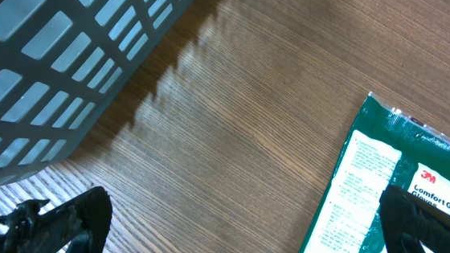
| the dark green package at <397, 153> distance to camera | 0.266 m |
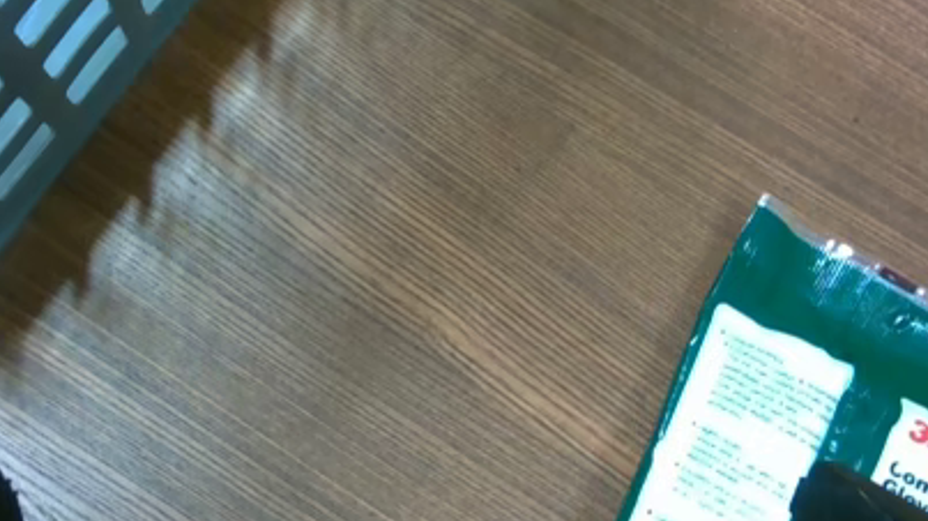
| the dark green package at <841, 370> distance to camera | 0.266 m |
